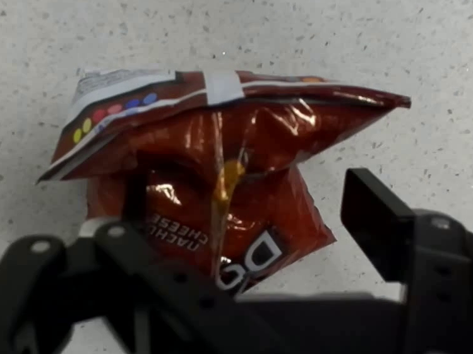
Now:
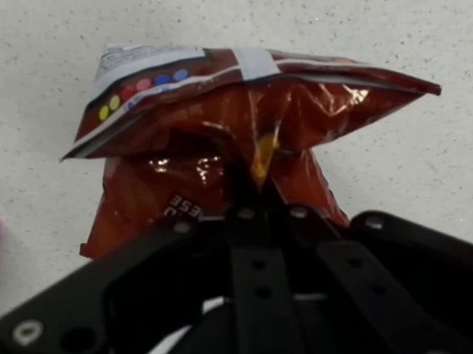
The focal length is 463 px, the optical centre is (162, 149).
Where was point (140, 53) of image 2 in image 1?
moved
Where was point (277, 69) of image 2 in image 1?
moved
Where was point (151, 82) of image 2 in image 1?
moved
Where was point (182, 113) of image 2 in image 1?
moved
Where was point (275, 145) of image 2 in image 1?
moved
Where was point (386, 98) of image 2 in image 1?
moved
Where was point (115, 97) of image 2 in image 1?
moved
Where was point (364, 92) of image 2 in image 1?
moved
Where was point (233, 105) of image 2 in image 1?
moved
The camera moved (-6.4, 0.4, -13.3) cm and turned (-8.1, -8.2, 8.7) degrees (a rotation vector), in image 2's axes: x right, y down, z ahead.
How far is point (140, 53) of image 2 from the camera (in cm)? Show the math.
Same point in image 1: it moved, so can't triangulate
Depth ≈ 16.2 cm
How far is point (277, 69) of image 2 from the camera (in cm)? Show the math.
Same point in image 1: it moved, so can't triangulate
Depth ≈ 13.9 cm
